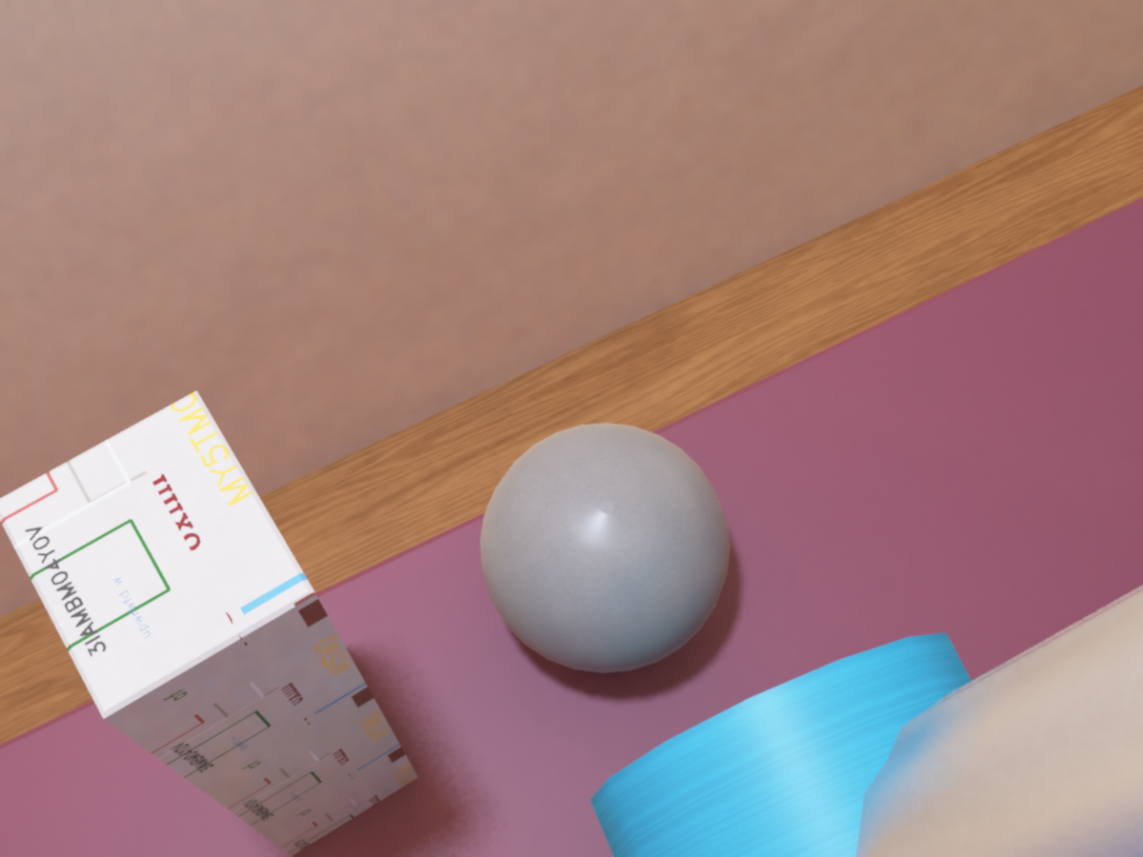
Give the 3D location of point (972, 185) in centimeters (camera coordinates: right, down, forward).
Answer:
(33.3, -20.2, 133.1)

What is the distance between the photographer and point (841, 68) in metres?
1.07

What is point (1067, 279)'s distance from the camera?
49.6 centimetres

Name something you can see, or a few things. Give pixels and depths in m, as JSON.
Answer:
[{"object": "box", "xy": [204, 627], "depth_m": 0.266}]

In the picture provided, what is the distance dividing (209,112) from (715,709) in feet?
1.55

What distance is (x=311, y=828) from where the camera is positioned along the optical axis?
16.48 inches

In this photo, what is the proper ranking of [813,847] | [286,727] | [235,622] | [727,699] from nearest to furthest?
[235,622], [813,847], [286,727], [727,699]

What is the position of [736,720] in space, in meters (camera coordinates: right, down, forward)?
(0.032, 0.056, 0.307)

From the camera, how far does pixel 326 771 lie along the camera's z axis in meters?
0.38

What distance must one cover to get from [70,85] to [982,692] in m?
0.57

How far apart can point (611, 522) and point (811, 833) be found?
0.387 feet

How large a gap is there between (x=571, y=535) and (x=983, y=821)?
0.15 m

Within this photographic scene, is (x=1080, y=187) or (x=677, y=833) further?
(x=1080, y=187)

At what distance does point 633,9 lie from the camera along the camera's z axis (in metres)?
0.89

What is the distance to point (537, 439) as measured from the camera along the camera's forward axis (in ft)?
4.10

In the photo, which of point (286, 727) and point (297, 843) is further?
point (297, 843)

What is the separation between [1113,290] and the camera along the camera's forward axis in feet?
1.62

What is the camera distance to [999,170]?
4.381 ft
